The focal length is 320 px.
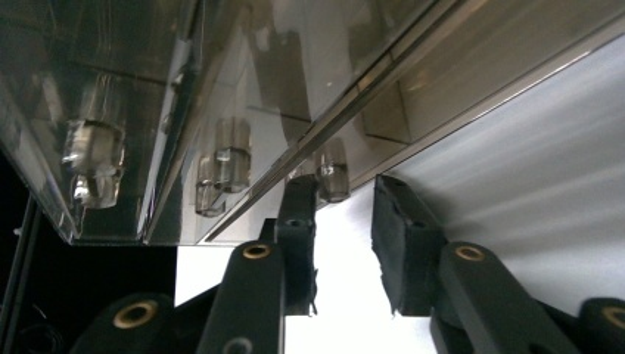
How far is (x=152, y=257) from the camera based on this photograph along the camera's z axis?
3.495 ft

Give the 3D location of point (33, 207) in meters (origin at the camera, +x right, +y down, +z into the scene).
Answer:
(-0.817, 0.089, 0.931)

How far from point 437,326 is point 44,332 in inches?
46.73

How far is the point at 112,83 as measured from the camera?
0.061 m

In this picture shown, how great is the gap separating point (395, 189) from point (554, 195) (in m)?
0.035

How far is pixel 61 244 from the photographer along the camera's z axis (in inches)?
37.01

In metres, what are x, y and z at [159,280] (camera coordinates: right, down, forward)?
(-0.505, 0.345, 1.058)

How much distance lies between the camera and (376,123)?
84 mm

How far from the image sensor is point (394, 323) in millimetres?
101

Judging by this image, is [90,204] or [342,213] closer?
[90,204]

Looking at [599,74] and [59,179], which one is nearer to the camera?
[599,74]

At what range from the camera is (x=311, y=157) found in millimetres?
83

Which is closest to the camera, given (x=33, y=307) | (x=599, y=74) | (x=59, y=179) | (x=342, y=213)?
(x=599, y=74)

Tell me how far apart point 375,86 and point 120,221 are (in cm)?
12.1

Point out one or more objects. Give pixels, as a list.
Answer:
- clear knob (332, 177)

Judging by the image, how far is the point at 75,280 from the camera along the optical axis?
93.5cm

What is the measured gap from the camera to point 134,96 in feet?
0.214

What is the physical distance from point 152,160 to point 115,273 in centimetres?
110.7
